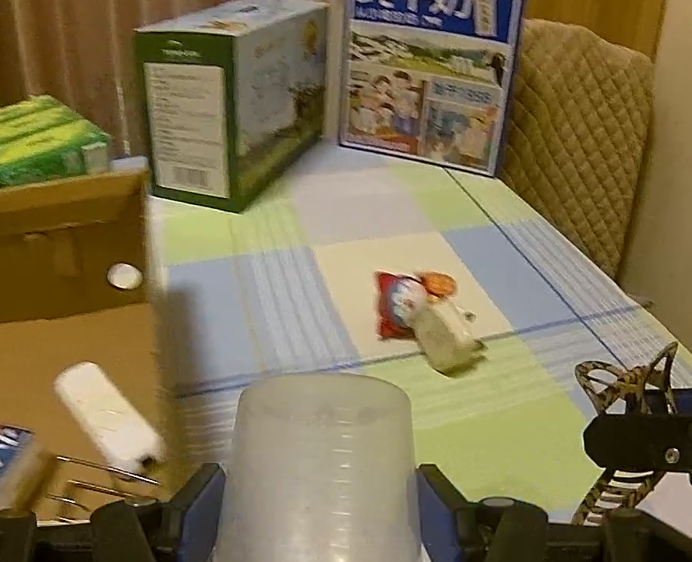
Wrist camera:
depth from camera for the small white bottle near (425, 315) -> Roughly 0.455m
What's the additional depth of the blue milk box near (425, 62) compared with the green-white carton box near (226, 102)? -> Roughly 0.141m
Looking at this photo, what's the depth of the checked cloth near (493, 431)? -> Roughly 0.402m
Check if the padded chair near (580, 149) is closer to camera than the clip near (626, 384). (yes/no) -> No
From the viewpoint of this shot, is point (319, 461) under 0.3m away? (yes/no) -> Yes
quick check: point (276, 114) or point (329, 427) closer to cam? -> Point (329, 427)
